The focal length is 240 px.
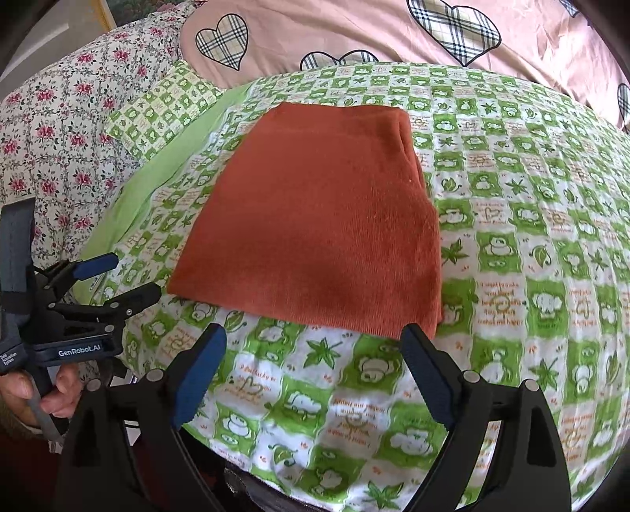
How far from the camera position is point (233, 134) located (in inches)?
16.20

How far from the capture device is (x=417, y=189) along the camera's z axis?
17.9 cm

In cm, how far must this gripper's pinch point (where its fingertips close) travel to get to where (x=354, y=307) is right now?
3.7

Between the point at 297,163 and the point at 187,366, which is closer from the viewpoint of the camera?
the point at 187,366

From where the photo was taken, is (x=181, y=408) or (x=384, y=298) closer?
(x=181, y=408)

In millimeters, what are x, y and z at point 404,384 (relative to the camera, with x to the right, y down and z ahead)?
(57, 77, 130)

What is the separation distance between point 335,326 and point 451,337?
0.260 ft

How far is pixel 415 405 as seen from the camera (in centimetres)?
11.8

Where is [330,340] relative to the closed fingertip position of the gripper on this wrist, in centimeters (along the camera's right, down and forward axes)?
(1.2, 2.1, 4.1)

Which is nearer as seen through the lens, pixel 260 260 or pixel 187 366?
pixel 187 366

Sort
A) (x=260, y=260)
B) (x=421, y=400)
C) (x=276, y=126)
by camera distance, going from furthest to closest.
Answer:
(x=276, y=126) → (x=260, y=260) → (x=421, y=400)

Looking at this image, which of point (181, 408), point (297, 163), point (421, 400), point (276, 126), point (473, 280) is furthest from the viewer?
point (276, 126)

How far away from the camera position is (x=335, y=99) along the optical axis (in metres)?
0.364

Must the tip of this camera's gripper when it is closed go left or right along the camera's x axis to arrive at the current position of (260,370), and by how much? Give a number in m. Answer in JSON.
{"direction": "left", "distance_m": 0.040}

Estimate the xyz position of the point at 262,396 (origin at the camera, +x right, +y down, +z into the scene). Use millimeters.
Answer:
(-37, 98, 156)

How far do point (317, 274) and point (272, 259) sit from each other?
0.040 m

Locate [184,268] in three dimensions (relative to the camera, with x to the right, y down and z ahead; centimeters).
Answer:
(-12.7, 0.7, 21.6)

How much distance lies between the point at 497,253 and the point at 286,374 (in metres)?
0.186

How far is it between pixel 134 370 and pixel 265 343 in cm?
16.1

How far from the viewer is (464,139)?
253 millimetres

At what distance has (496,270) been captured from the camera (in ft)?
0.473

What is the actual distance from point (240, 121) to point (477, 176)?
0.435 metres

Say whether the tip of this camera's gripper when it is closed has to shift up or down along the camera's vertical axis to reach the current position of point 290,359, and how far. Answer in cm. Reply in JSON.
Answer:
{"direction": "down", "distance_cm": 3.3}

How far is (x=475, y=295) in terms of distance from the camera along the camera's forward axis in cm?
14.4

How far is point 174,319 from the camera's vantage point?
206 mm

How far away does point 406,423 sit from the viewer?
0.114m

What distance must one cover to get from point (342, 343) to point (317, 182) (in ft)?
0.455
